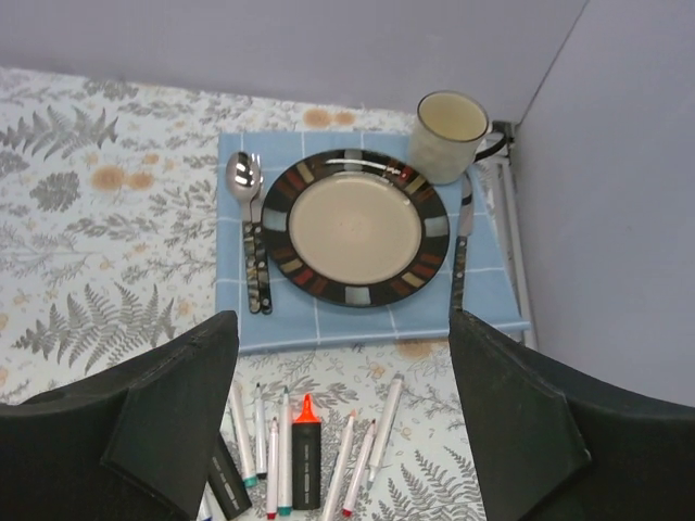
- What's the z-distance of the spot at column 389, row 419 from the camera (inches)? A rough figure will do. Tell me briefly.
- In camera coordinates, the spot at column 389, row 419 has a depth of 16 inches.
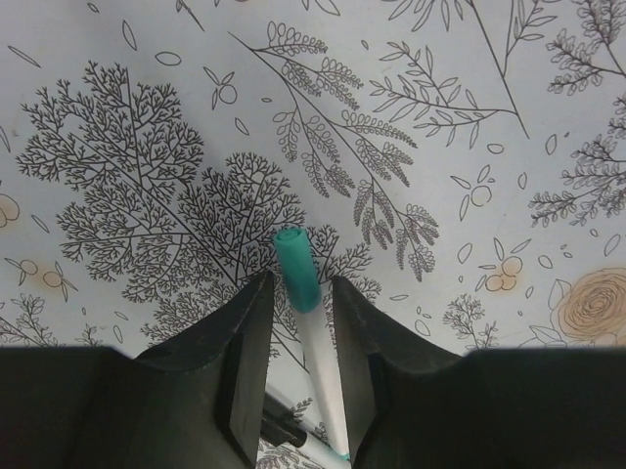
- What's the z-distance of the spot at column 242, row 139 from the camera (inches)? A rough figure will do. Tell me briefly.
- In camera coordinates, the spot at column 242, row 139 has a depth of 5 inches.
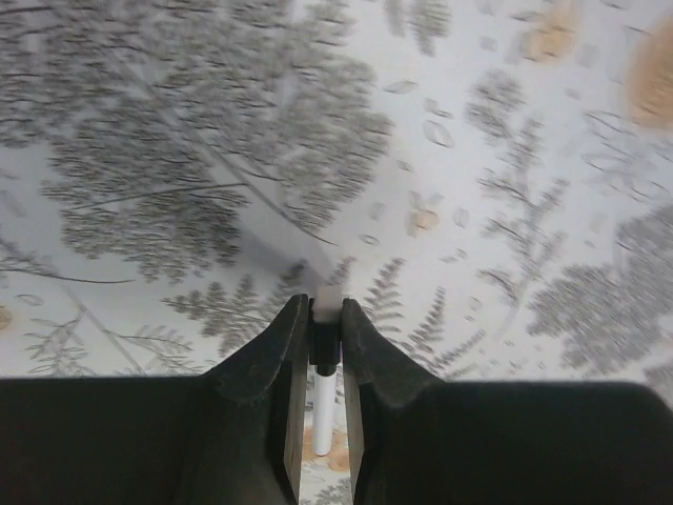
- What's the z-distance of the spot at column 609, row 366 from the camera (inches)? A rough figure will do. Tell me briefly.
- In camera coordinates, the spot at column 609, row 366 has a depth of 10 inches.
